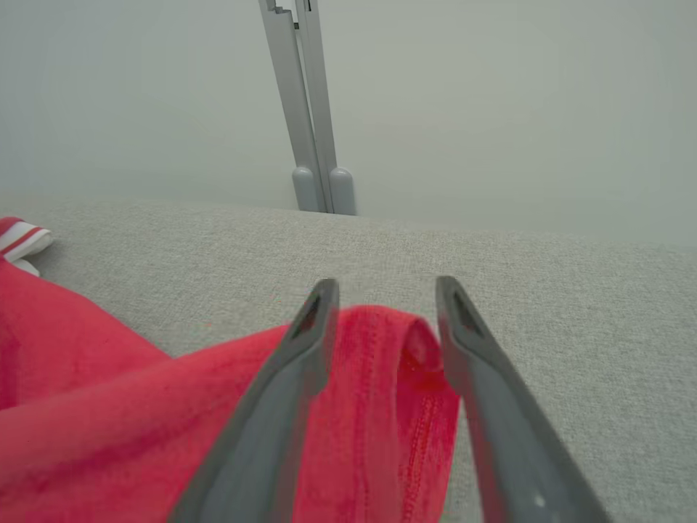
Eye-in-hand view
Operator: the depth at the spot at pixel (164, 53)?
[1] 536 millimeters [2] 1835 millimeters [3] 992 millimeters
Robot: 1
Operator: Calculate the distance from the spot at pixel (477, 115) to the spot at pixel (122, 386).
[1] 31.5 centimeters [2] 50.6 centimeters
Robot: 2
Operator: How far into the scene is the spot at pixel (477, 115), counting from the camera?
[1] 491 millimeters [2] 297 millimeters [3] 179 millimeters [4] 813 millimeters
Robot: 1
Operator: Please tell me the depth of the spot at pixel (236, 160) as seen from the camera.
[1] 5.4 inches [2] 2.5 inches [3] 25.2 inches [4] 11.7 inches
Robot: 3
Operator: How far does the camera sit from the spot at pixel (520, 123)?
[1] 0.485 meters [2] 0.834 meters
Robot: 1
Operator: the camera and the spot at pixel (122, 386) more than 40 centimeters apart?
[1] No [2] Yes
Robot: 1
